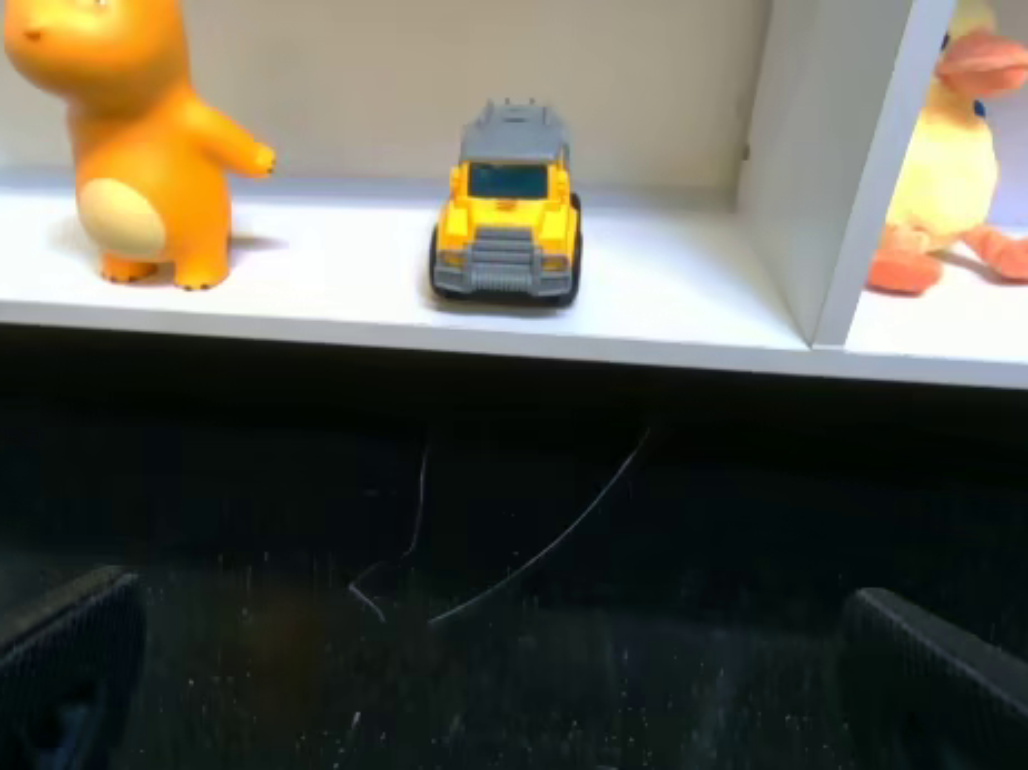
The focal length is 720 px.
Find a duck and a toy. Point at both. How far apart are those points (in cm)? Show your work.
Duck: pixel (940, 210), depth ≈ 31.8 cm
Toy: pixel (503, 252), depth ≈ 28.6 cm
Difference in the image plane ≈ 19.8 cm
Depth difference = 31.8 - 28.6 = 3.2 cm
Straight-line distance = sqrt(difference in the image plane^2 + depth difference^2) = sqrt(19.8^2 + 3.2^2) = 20.1 cm
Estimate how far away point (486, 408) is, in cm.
40.7
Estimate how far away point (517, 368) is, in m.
0.439
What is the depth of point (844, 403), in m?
0.405
